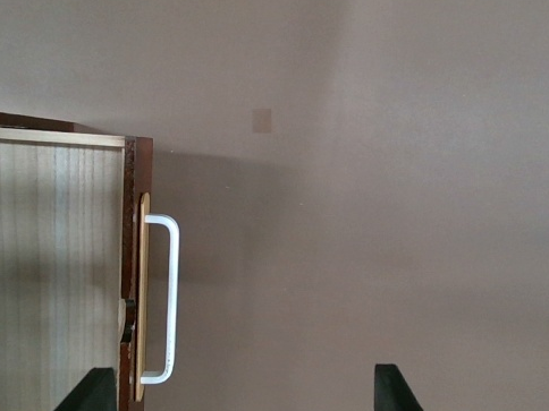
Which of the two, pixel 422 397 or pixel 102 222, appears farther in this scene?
pixel 422 397

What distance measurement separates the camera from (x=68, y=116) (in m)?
0.54

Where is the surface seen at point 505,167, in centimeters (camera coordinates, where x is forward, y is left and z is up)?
(58.6, -30.9, 5.2)

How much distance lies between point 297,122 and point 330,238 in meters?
0.16

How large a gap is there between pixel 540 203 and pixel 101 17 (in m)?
0.62

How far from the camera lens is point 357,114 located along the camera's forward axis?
1.852 feet

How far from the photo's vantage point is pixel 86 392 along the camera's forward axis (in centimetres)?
12.7

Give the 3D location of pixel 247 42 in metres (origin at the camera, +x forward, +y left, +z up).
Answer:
(0.543, 0.033, 0.201)

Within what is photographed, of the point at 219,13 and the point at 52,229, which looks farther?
the point at 219,13

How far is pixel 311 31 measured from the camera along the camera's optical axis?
0.55m

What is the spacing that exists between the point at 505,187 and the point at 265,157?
1.066ft

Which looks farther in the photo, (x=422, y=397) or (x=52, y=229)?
(x=422, y=397)

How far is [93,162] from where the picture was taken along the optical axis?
415 mm

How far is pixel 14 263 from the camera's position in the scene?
16.62 inches

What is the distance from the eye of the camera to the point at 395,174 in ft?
1.90

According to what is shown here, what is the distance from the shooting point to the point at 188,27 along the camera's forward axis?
536 mm

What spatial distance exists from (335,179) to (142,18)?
0.31 metres
